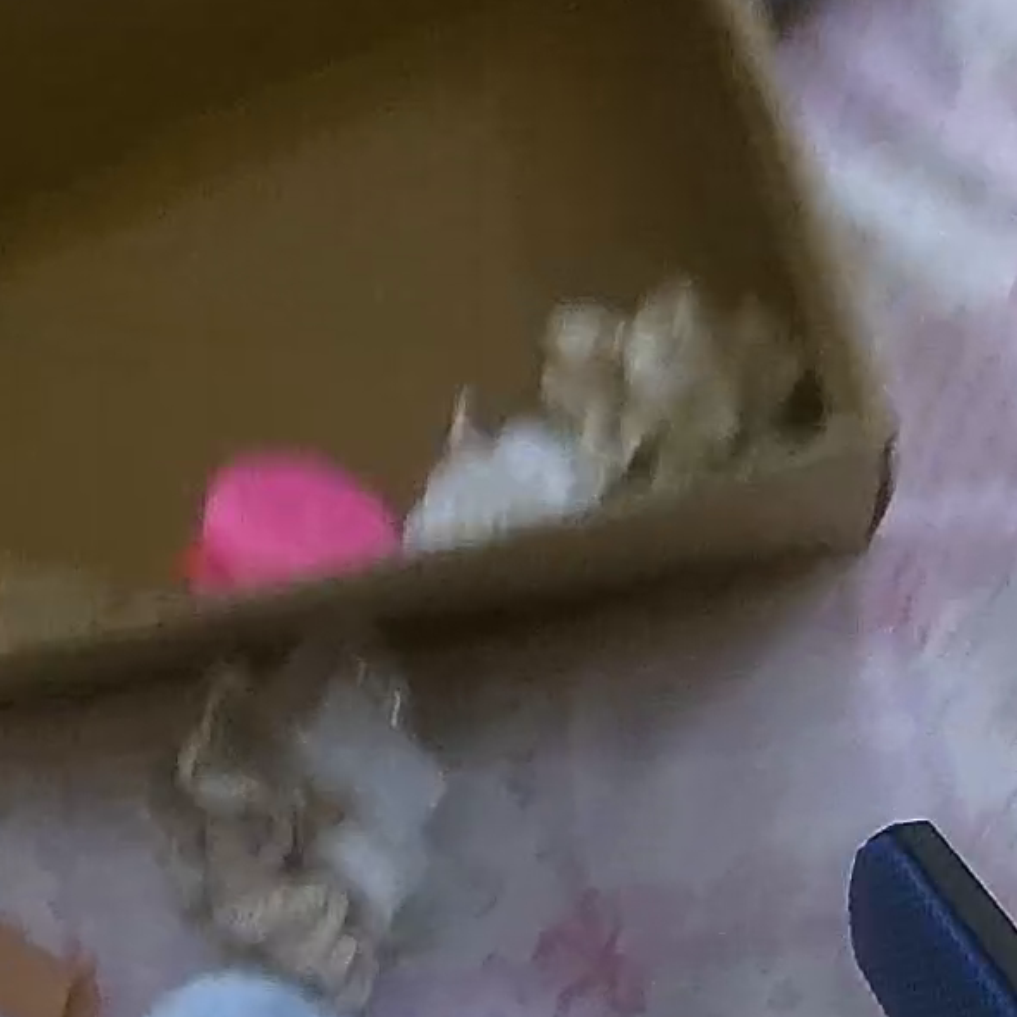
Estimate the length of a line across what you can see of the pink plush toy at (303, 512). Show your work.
Actual span ≈ 4.4 cm
Edge pixels: (199, 530), (382, 499)
Span in pixels = √((382 − 199)² + (530 − 499)²) = 186 px
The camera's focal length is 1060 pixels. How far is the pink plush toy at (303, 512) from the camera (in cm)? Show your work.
Distance = focal length × actual span ÷ span in pixels = 1060 × 4.4 ÷ 186 = 25.1 cm
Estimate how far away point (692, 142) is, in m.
0.249
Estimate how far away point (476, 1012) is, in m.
0.199
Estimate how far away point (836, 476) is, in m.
0.145
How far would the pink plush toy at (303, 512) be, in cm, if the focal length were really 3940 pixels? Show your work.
Distance = focal length × actual span ÷ span in pixels = 3940 × 4.4 ÷ 186 = 93.2 cm
